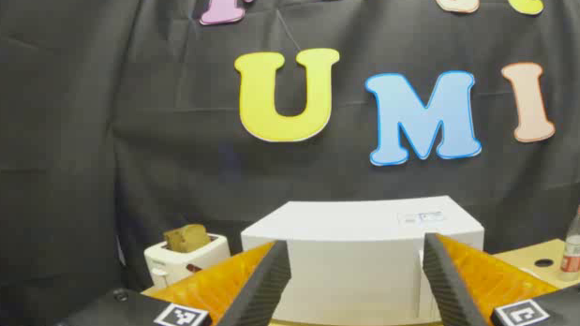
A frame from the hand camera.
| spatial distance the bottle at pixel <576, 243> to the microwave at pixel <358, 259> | 51.6 cm |
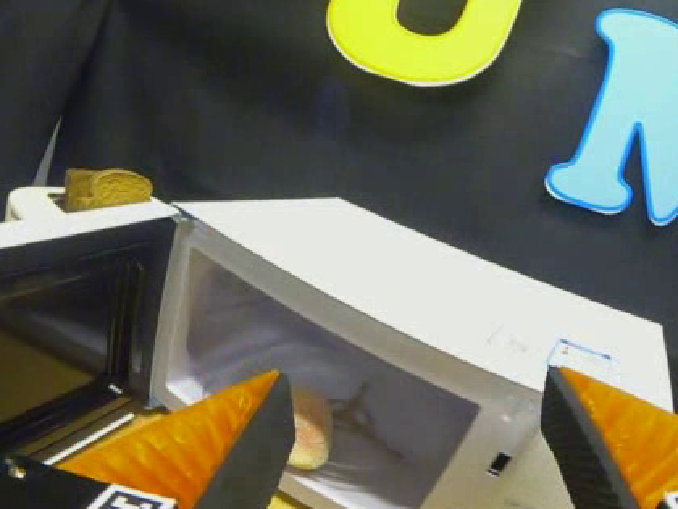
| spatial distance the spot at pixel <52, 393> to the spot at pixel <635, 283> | 63.3 cm |
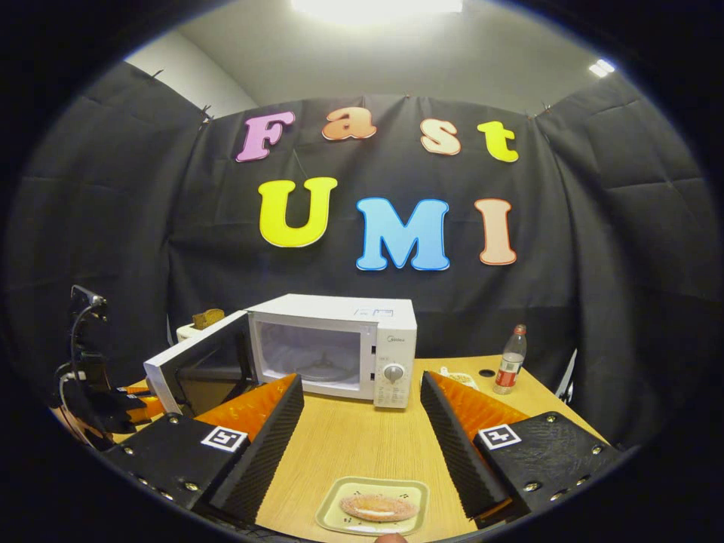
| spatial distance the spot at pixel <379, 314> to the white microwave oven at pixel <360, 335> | 8.1 cm |
